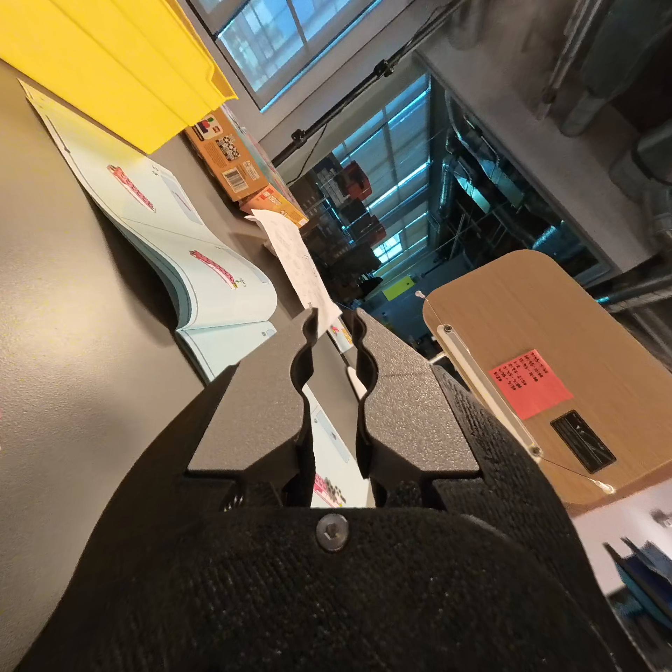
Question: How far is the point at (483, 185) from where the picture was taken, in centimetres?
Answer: I'd say 399.2 centimetres.

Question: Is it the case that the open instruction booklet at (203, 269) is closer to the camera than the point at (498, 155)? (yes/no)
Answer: Yes

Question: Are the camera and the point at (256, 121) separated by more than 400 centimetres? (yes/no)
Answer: No

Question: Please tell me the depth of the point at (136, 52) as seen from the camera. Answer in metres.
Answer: Approximately 0.197 metres.

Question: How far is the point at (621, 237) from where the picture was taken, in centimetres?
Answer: The depth is 226.4 centimetres.

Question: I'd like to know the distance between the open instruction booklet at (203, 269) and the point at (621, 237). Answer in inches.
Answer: Around 127.7 inches.

